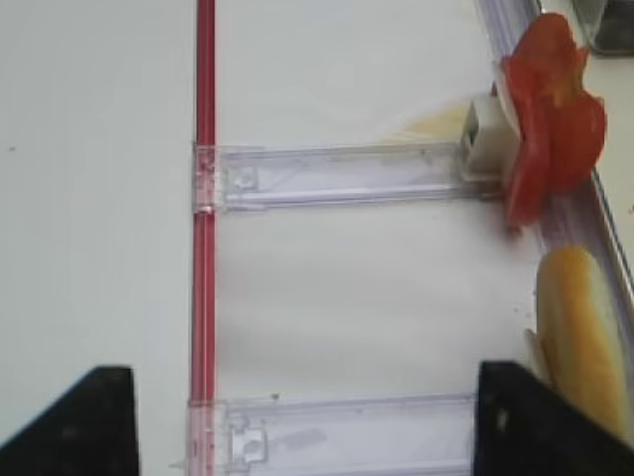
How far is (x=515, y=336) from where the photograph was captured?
1.183 feet

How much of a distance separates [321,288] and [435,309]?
2.07 inches

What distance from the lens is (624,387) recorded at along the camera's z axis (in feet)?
0.815

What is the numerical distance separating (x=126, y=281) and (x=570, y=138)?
21.0 cm

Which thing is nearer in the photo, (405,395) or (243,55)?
(405,395)

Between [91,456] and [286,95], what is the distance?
1.169 feet

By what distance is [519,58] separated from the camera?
40.1 centimetres

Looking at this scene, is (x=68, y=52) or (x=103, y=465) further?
(x=68, y=52)

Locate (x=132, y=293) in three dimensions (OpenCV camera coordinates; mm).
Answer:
(-85, 25, 371)

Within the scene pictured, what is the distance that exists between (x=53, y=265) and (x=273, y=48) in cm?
17.4

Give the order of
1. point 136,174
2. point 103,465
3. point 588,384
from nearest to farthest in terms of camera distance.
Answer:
point 103,465, point 588,384, point 136,174

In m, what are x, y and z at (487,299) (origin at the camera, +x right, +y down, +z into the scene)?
(0.078, 0.028, 0.370)

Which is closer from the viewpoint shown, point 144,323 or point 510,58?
point 144,323

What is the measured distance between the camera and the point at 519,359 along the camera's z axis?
354mm

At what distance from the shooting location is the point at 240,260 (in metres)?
0.381

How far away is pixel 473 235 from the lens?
389 millimetres

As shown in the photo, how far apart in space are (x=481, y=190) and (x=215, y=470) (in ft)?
0.607

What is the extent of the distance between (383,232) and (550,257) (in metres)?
0.108

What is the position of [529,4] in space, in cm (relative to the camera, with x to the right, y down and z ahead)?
(12.3, -13.5, 47.2)

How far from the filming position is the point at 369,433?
1.102ft

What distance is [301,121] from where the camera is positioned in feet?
1.403

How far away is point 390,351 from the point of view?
35.6 centimetres

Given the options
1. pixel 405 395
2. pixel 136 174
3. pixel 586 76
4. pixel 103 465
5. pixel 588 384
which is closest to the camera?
pixel 103 465
